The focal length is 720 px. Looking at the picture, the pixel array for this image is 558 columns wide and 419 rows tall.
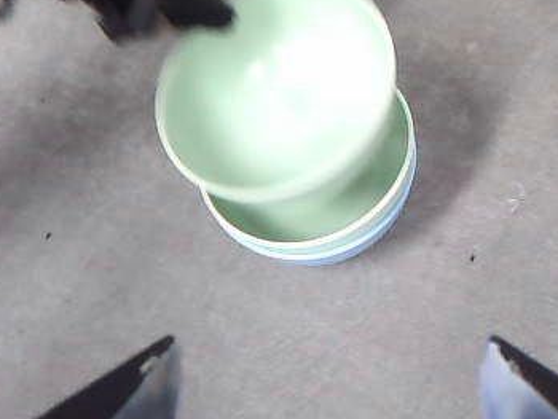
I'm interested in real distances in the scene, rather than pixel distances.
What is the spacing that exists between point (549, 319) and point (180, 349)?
0.774 ft

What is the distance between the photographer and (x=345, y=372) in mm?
440

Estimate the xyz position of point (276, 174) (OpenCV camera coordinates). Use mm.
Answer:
(-1, -21, 420)

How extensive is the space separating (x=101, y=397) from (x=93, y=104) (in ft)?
1.65

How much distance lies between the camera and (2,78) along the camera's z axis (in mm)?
612

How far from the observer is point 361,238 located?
16.51 inches

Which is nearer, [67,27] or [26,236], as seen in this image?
[26,236]

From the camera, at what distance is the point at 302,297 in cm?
46.8

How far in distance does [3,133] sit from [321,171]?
12.55 inches

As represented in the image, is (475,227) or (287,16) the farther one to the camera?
(475,227)

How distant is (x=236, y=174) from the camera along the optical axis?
1.347ft

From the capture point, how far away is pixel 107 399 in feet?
0.34

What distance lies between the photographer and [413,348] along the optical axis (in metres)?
0.44

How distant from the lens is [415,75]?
0.52 meters

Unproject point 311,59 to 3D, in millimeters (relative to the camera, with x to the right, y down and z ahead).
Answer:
(19, -87, 419)

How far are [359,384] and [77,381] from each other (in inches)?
7.29

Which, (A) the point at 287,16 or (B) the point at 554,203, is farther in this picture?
(B) the point at 554,203

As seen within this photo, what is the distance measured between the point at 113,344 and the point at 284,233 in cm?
14.5

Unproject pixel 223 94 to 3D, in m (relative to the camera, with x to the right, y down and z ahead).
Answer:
(-0.032, -0.067, 0.421)

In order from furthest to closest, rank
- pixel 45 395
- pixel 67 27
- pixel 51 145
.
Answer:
pixel 67 27
pixel 51 145
pixel 45 395

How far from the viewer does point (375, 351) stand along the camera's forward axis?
44.1cm

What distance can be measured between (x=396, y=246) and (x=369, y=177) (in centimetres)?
6.2

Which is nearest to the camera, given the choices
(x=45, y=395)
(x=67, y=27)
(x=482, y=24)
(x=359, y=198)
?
(x=359, y=198)
